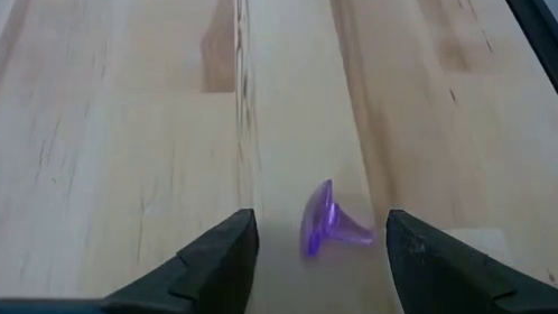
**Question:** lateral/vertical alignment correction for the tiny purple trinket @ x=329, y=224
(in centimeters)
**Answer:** right: 0.2, then up: 0.0

